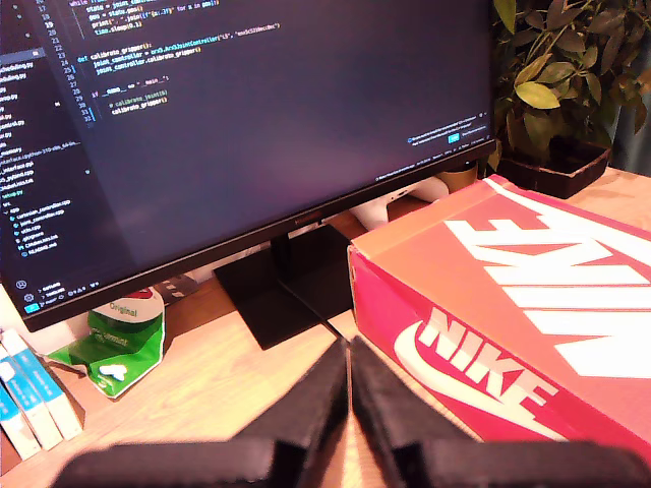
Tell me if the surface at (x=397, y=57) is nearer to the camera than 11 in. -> Nope
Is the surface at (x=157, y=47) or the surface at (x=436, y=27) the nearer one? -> The surface at (x=157, y=47)
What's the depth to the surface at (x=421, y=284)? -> Approx. 15.4 in
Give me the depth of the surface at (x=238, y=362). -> Approx. 19.5 in
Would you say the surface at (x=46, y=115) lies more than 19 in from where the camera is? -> Nope
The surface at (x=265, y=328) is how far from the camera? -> Approx. 20.6 in
